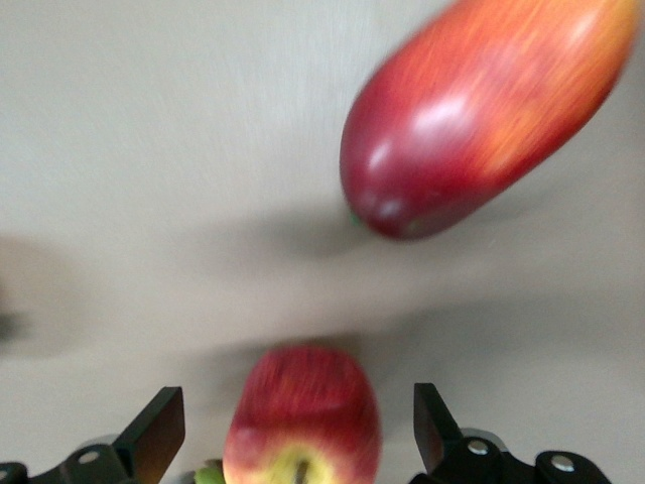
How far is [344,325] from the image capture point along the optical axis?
196 millimetres

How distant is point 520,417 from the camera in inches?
7.83

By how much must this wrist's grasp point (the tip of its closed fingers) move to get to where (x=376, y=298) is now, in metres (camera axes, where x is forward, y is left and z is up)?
(0.026, -0.035, 0.037)

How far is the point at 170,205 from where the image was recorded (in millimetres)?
188

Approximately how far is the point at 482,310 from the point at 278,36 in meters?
0.155

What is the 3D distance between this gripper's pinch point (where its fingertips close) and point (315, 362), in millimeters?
15

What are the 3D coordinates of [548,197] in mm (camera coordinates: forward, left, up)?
(172, -99, 22)

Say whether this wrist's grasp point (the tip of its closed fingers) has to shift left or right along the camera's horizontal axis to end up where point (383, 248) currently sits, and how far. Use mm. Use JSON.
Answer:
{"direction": "right", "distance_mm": 38}

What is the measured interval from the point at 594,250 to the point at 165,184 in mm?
201

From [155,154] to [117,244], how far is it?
5.1cm

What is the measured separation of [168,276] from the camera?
198 millimetres

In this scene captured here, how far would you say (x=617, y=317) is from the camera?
0.595 ft

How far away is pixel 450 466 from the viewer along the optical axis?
0.096 metres

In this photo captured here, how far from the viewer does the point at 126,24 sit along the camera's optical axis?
0.170m

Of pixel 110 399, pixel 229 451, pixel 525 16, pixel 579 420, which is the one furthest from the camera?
pixel 110 399

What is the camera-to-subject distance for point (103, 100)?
0.179m

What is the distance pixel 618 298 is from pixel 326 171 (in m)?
0.147

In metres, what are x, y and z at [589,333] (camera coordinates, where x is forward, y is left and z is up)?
(0.185, -0.126, -0.041)

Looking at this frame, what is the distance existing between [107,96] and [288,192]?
9.4cm

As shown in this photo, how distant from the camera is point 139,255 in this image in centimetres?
19.6

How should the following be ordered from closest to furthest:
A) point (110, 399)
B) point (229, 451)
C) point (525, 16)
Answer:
point (525, 16) < point (229, 451) < point (110, 399)

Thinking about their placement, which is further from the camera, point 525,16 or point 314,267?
point 314,267

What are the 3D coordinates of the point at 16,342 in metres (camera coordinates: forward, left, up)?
(0.217, 0.173, -0.054)

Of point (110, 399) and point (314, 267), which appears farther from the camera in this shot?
point (110, 399)

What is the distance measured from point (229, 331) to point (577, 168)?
7.11 inches

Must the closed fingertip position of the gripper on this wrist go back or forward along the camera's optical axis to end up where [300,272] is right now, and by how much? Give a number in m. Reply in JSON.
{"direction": "forward", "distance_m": 0.027}
